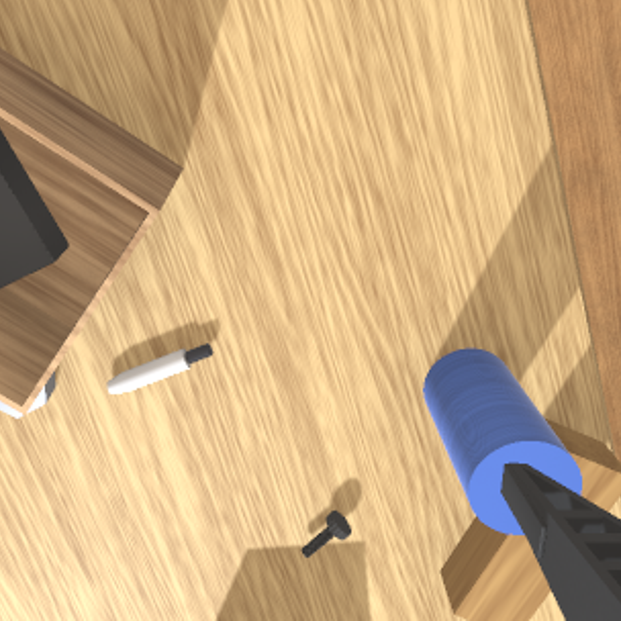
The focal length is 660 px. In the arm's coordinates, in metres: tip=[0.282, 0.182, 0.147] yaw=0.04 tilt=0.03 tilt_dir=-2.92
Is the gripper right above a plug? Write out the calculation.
Plug: at (158, 368)
Where the gripper would land: (252, 262)
Gap right in the image ≈ -0.039 m
Gap up in the image ≈ -0.043 m
Image right, in the arm's axes = (cos(yaw), sin(yaw)) = (cos(0.04), sin(0.04)) = (0.999, 0.040)
Image up, in the arm's axes = (-sin(yaw), cos(yaw)) = (-0.040, 0.999)
Move = gap right * image right + gap up * image up = -0.039 * (0.999, 0.040) + (-0.043) * (-0.040, 0.999) = (-0.037, -0.045) m
Goal = tip + move = (0.282, 0.182) + (-0.037, -0.045) = (0.245, 0.137) m
Distance to move = sqrt((-0.037)^2 + (-0.045)^2) = 0.058 m
Lined up (within 0.02 m)? 0.058 >= 0.02, so no
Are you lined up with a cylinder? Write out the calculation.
Cylinder: at (491, 432)
Where the gripper would land: (252, 262)
Gap right in the image ≈ 0.080 m
Gap up in the image ≈ -0.040 m
Image right, in the arm's axes = (cos(yaw), sin(yaw)) = (cos(0.04), sin(0.04)) = (0.999, 0.040)
Image up, in the arm's axes = (-sin(yaw), cos(yaw)) = (-0.040, 0.999)
Move = gap right * image right + gap up * image up = 0.080 * (0.999, 0.040) + (-0.040) * (-0.040, 0.999) = (0.082, -0.037) m
Goal = tip + move = (0.282, 0.182) + (0.082, -0.037) = (0.364, 0.145) m
Distance to move = sqrt(0.082^2 + (-0.037)^2) = 0.090 m
Lined up (within 0.02 m)? 0.090 >= 0.02, so no
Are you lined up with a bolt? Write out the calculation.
Bolt: at (333, 528)
Where the gripper would land: (252, 262)
Gap right in the image ≈ 0.035 m
Gap up in the image ≈ -0.119 m
Image right, in the arm's axes = (cos(yaw), sin(yaw)) = (cos(0.04), sin(0.04)) = (0.999, 0.040)
Image up, in the arm's axes = (-sin(yaw), cos(yaw)) = (-0.040, 0.999)
Move = gap right * image right + gap up * image up = 0.035 * (0.999, 0.040) + (-0.119) * (-0.040, 0.999) = (0.040, -0.117) m
Goal = tip + move = (0.282, 0.182) + (0.040, -0.117) = (0.322, 0.065) m
Distance to move = sqrt(0.040^2 + (-0.117)^2) = 0.124 m
Lined up (within 0.02 m)? 0.124 >= 0.02, so no
